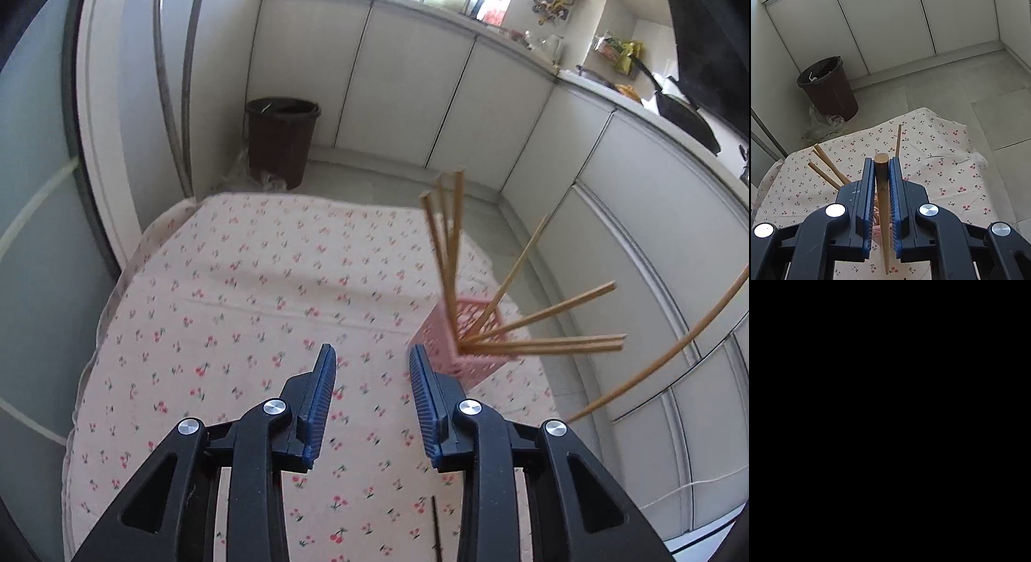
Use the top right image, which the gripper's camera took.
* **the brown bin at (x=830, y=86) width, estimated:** 211mm
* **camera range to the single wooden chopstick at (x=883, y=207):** 121mm
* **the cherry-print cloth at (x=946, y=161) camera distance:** 508mm
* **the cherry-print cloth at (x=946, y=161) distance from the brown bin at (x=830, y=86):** 733mm
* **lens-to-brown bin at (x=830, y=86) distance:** 1083mm
